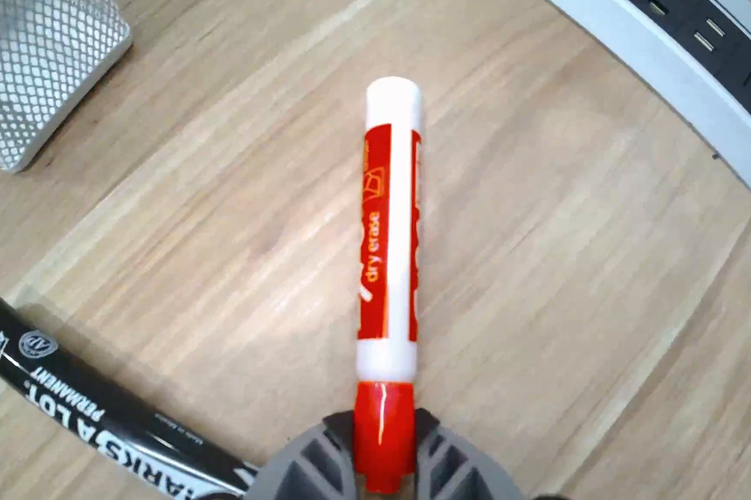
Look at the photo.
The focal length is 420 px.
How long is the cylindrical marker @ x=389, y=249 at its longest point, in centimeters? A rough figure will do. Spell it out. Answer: twelve centimetres
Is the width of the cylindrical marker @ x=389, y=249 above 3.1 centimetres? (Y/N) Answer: N
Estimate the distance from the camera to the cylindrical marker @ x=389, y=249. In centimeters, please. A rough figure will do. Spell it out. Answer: eleven centimetres
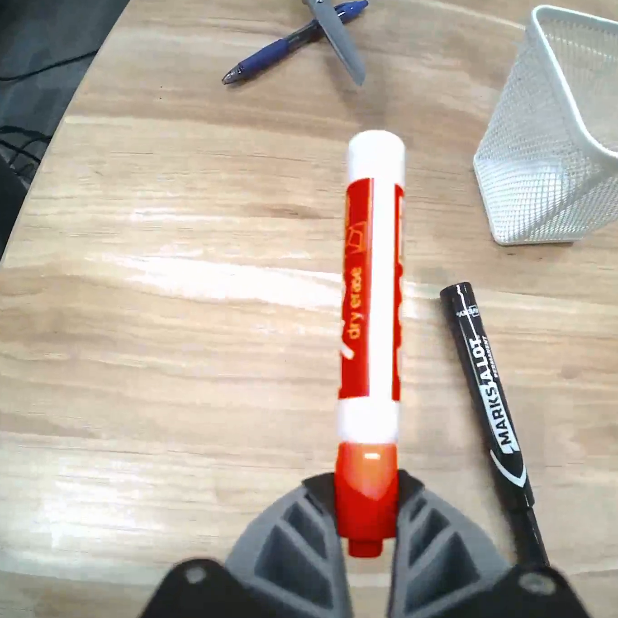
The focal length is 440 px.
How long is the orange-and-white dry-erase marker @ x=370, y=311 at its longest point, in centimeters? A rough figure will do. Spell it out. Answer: twelve centimetres
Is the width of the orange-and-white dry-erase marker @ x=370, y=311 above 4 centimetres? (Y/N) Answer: N
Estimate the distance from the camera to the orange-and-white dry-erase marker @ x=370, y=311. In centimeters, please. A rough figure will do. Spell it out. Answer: eleven centimetres
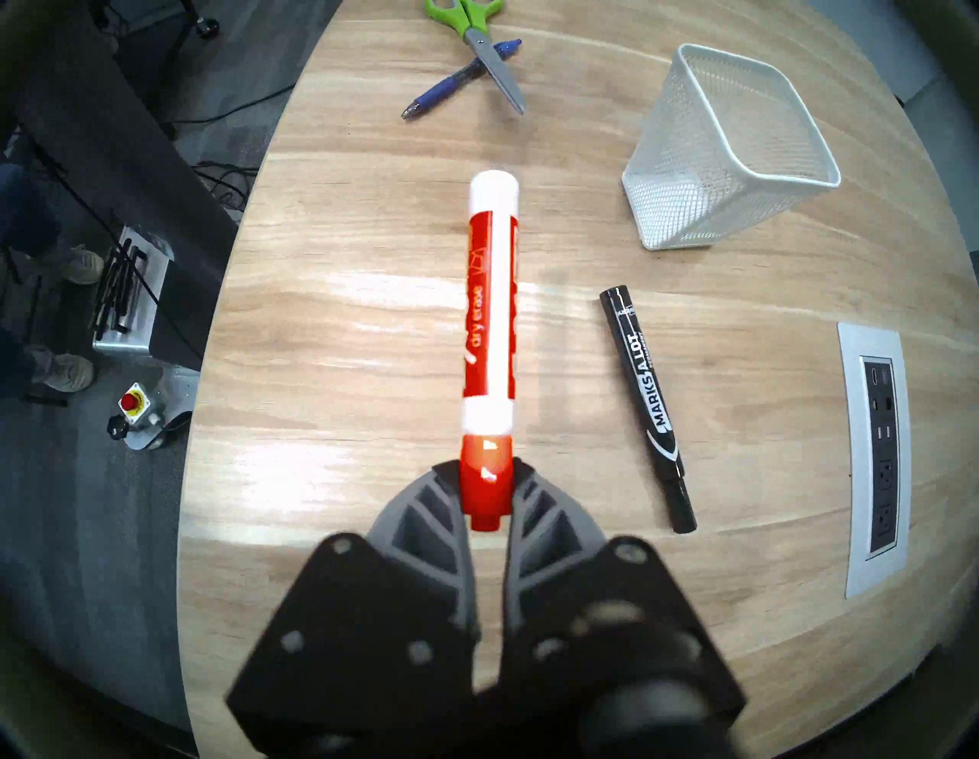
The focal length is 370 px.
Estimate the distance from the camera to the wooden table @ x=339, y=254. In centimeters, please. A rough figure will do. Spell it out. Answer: twenty-four centimetres
